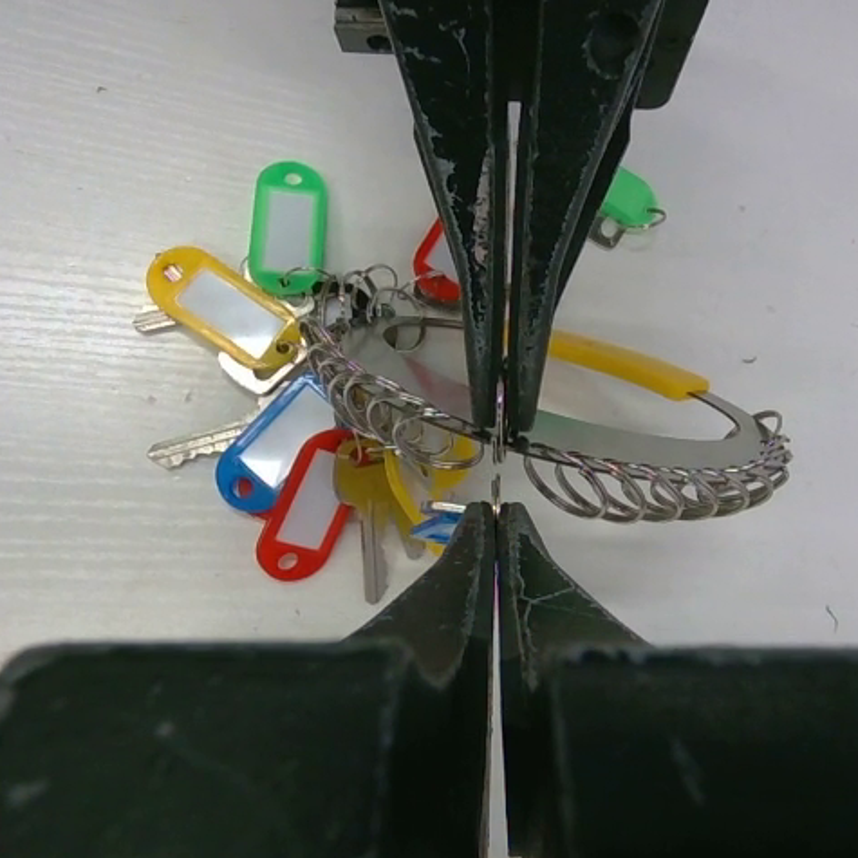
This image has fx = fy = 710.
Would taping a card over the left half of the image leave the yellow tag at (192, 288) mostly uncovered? no
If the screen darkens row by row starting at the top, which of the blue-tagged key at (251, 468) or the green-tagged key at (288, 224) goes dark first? the green-tagged key
